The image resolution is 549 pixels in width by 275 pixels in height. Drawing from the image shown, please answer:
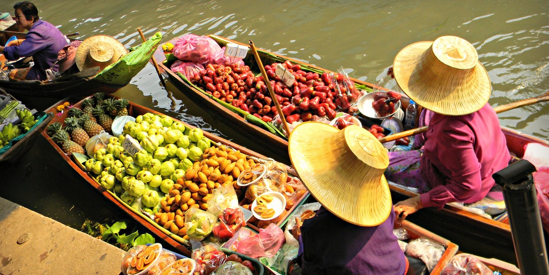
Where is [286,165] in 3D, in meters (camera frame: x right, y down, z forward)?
(0.12, 0.30, 3.63)

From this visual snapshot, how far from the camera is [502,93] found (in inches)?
194

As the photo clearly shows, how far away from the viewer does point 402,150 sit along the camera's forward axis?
11.8 feet

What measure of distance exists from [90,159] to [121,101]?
1.16m

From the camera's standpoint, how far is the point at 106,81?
5098 millimetres

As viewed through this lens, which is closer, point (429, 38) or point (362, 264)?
point (362, 264)

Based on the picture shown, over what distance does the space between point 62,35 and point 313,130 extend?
6.23 metres

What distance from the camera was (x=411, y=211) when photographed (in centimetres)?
281

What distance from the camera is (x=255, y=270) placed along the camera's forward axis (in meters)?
2.55

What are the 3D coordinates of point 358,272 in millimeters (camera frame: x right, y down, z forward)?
(469, 753, 1905)

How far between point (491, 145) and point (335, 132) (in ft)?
4.56

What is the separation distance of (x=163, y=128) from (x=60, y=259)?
173cm

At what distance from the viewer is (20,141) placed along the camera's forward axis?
4797 millimetres

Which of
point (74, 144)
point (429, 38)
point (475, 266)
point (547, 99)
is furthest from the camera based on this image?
point (429, 38)

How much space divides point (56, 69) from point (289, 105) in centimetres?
448

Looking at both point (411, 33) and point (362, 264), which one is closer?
point (362, 264)

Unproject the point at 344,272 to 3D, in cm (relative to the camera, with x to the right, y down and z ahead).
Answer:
(39, 76, 193)

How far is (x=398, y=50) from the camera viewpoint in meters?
6.30

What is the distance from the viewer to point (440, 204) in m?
2.72

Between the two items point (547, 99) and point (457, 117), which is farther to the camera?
point (547, 99)

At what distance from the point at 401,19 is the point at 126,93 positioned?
5733 mm

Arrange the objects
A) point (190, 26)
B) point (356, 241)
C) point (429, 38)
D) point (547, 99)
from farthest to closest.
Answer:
1. point (190, 26)
2. point (429, 38)
3. point (547, 99)
4. point (356, 241)

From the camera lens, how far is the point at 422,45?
2814 millimetres
